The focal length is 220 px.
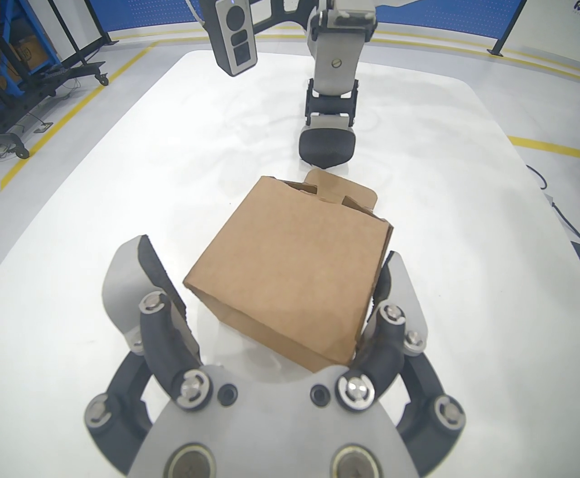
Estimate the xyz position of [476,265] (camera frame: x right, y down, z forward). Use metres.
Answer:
(0.189, 0.022, 0.196)

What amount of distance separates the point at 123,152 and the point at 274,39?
2.906 metres

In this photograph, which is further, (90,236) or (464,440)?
(90,236)

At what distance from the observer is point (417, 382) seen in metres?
0.072

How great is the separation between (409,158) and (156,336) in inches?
12.85

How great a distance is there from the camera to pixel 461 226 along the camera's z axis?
220 millimetres

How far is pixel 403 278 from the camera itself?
102mm

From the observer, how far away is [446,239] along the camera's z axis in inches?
8.31

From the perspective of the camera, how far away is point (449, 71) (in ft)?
5.914

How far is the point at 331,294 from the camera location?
3.91 inches

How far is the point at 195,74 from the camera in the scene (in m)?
0.389

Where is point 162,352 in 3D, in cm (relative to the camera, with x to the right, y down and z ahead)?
(-3.7, 3.5, 6.7)

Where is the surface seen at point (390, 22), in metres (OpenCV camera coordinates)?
(1.195, -2.328, 2.093)

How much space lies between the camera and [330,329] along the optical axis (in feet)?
0.309

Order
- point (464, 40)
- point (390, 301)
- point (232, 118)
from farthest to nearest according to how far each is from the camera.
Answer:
point (464, 40) → point (232, 118) → point (390, 301)

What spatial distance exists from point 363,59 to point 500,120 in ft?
4.155

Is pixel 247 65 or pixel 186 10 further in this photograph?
pixel 186 10

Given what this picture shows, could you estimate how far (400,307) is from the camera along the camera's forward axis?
3.50 inches

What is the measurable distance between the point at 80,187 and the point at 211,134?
0.171 meters

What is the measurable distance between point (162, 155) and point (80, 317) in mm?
200

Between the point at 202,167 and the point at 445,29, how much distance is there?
11.129 ft

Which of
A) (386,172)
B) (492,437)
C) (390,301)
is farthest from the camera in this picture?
(386,172)

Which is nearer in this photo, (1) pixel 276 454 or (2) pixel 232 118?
(1) pixel 276 454
